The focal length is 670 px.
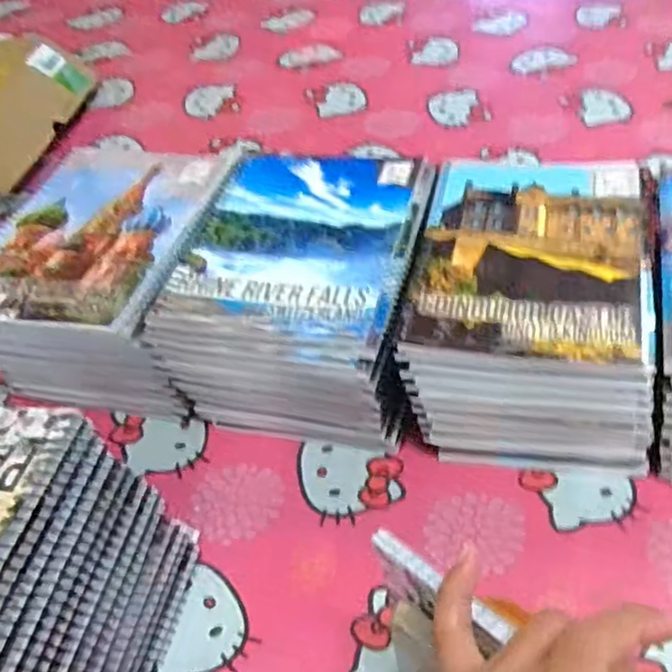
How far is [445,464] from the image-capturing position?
0.475m

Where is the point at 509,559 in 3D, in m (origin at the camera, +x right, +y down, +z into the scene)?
(0.114, 0.146, 0.415)

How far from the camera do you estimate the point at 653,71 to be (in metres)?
0.813

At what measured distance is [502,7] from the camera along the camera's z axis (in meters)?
1.001

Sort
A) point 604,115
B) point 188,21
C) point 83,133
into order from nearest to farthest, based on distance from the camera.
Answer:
point 604,115 → point 83,133 → point 188,21

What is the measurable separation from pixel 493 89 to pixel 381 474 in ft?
1.851

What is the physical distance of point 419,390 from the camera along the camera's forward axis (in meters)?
0.431

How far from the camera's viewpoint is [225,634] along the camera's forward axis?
0.425 m

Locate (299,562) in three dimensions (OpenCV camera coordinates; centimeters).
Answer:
(-2.1, 15.2, 44.8)

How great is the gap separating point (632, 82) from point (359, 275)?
56.4 cm

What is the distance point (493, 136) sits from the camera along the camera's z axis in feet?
2.541

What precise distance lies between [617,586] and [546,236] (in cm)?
23.6

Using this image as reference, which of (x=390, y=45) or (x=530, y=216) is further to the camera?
(x=390, y=45)

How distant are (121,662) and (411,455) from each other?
223 millimetres

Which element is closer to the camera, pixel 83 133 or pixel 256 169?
pixel 256 169

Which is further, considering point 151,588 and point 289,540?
point 289,540

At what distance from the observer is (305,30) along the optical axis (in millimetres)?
1026

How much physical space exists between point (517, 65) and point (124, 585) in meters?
0.771

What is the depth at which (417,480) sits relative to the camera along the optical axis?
0.472 m

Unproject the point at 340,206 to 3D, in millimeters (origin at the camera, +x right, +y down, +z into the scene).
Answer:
(8, -94, 515)

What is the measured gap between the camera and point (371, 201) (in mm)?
510

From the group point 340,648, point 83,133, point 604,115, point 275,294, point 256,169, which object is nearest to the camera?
point 340,648

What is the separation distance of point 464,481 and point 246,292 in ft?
0.646
